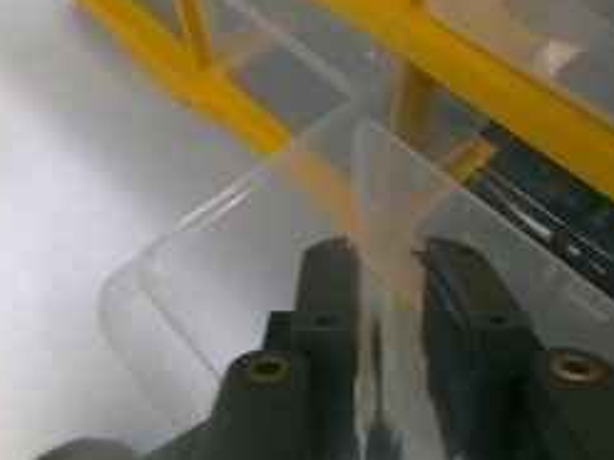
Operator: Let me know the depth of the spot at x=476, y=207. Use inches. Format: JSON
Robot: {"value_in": 5}
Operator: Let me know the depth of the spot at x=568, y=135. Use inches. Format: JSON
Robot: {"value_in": 4}
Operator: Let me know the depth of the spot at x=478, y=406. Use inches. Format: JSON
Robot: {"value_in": 3}
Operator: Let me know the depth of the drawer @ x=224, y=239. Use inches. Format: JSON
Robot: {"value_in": 9}
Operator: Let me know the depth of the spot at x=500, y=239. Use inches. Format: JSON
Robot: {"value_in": 5}
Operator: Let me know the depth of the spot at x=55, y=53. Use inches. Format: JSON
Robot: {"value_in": 12}
